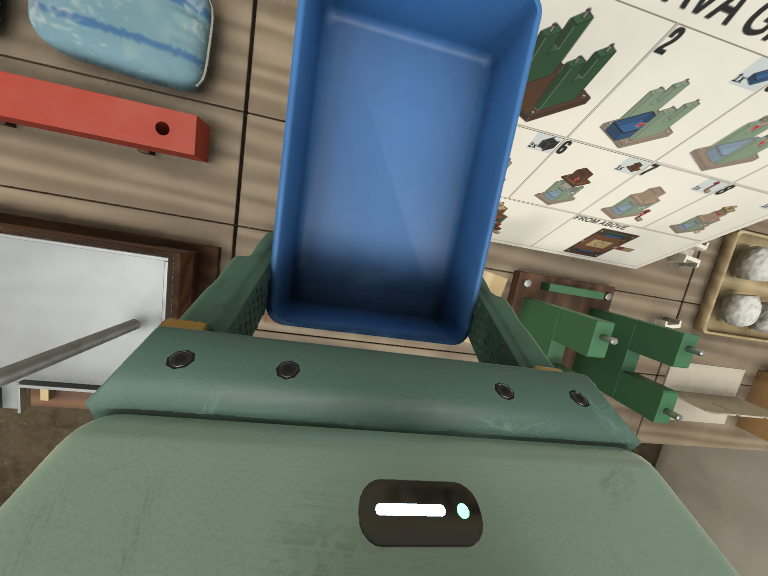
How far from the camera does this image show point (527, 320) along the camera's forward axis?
16.58 inches

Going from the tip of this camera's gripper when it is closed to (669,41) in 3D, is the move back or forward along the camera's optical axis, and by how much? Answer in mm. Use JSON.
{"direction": "forward", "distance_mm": 30}

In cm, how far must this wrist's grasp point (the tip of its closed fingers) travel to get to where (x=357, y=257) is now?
1.1

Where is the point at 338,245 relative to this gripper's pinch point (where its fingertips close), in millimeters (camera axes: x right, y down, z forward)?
(-20, -11, -2)

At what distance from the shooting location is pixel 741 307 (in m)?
0.473

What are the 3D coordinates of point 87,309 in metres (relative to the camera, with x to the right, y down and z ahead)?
(-0.317, 0.023, 0.290)

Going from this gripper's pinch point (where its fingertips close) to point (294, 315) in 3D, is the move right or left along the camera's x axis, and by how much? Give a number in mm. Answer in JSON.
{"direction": "left", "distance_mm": 36}

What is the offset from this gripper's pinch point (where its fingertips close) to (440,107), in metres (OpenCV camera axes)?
(0.035, -0.083, -0.008)

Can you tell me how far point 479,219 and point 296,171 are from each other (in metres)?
0.088

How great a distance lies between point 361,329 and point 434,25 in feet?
0.484

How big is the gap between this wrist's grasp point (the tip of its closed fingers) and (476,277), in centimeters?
5.5

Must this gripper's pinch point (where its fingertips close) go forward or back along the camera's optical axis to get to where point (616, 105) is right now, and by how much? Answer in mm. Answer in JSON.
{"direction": "forward", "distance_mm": 71}

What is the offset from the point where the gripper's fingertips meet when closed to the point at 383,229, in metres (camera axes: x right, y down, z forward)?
(0.005, -0.020, -0.001)

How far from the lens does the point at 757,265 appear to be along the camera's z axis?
463 millimetres

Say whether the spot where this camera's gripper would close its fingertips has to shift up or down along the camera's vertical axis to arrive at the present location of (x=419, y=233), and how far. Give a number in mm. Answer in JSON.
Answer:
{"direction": "up", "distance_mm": 18}

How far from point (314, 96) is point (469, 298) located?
125 mm

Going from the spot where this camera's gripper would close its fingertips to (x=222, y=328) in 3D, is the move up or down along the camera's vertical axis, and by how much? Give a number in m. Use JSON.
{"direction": "down", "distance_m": 0.025}

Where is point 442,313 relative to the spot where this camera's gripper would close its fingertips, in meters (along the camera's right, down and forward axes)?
(0.040, 0.028, 0.008)

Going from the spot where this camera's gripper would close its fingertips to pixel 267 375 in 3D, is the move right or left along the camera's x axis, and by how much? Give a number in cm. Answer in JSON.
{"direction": "left", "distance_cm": 1.9}

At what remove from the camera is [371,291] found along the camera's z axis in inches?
6.18
